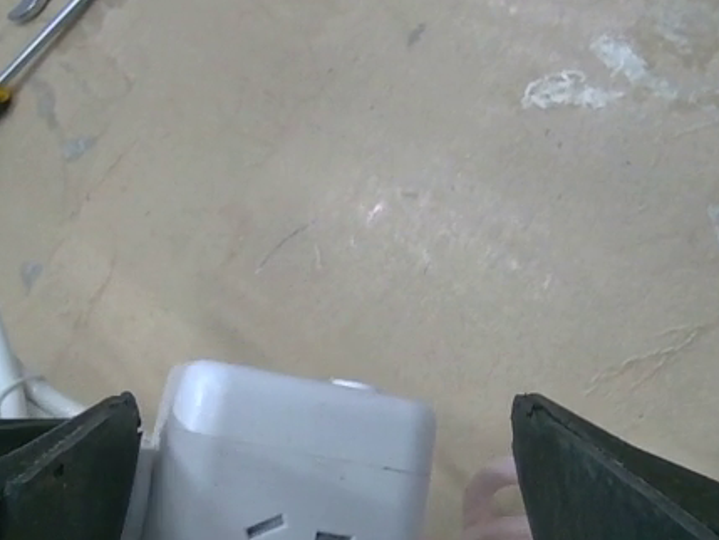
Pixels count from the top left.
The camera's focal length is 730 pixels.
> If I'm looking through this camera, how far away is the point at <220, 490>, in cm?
The point at <220, 490> sits about 12.4 cm away.
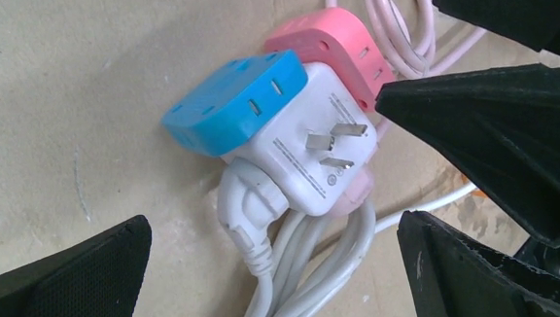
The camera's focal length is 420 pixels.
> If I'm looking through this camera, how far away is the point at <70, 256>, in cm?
The point at <70, 256> sits about 10.5 cm away.
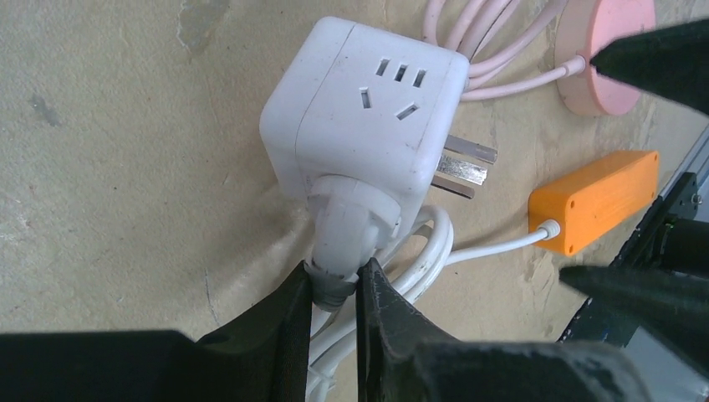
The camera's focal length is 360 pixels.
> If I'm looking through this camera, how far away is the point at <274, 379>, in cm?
The point at <274, 379> sits about 6.8 cm away.
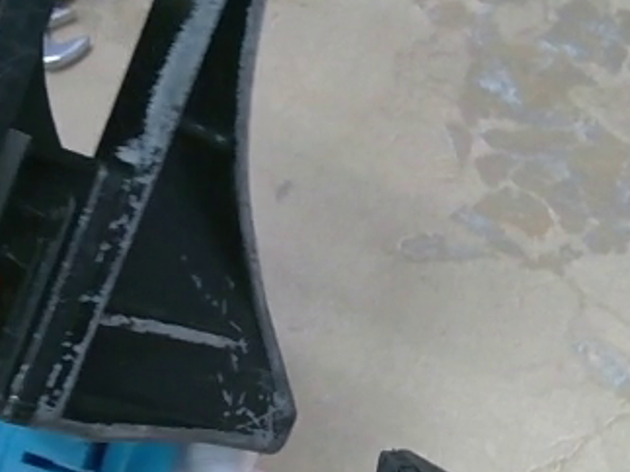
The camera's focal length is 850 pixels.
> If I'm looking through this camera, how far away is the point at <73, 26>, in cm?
The point at <73, 26> sits about 39.4 cm away.
